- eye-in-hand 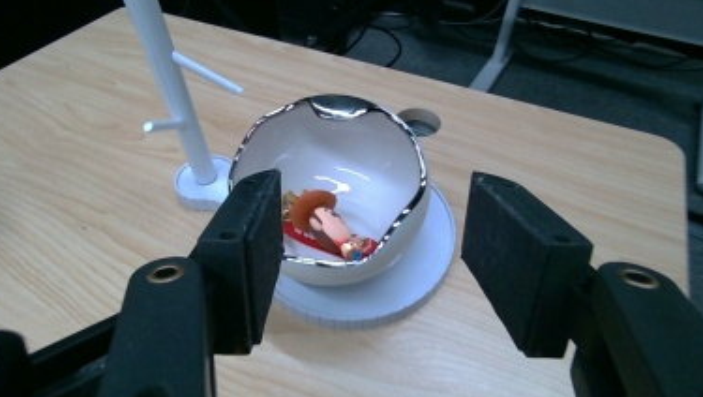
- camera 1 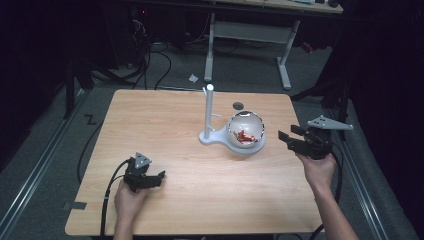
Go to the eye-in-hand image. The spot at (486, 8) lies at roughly 74.1 inches from the camera.
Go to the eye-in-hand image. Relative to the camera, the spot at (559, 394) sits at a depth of 10.3 inches.
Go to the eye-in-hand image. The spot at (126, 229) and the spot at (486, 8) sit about 77.2 inches from each other.
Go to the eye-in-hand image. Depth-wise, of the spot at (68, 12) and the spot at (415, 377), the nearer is the spot at (415, 377).
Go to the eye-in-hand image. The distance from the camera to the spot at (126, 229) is 13.9 inches.
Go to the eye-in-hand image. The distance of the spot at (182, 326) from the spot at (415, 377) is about 9.7 inches.
